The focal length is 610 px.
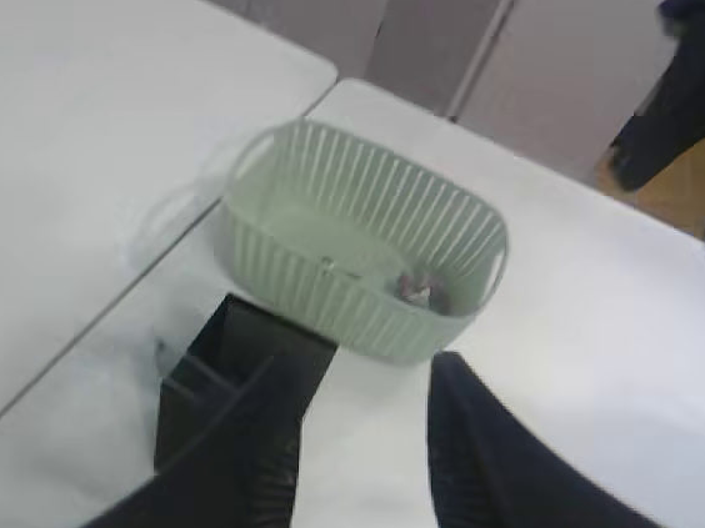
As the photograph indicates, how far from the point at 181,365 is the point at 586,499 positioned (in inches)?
11.18

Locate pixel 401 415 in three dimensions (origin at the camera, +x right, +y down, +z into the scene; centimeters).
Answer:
(3.7, 11.2, 46.4)

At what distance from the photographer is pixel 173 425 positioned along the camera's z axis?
334 millimetres

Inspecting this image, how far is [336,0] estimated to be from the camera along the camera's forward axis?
1731 millimetres

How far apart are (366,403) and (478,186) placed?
313mm

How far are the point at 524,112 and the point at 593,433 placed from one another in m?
1.179

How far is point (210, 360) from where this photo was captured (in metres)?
0.389

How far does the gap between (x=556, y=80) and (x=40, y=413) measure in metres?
1.370

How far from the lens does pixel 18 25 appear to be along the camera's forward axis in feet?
2.108

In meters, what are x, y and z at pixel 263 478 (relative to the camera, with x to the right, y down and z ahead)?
(-0.012, 0.028, 0.083)

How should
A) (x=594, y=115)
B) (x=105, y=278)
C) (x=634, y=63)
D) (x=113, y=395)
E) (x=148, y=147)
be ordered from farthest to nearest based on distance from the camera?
(x=594, y=115) > (x=634, y=63) > (x=148, y=147) > (x=105, y=278) > (x=113, y=395)

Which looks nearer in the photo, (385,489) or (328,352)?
(328,352)

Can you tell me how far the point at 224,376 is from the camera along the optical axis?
0.413 metres

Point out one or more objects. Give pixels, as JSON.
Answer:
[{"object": "pen holder", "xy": [235, 382]}]

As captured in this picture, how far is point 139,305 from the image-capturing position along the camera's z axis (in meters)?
0.463

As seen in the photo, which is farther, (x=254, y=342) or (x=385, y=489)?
(x=385, y=489)

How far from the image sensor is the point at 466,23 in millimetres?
1464

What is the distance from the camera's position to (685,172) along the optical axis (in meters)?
2.408
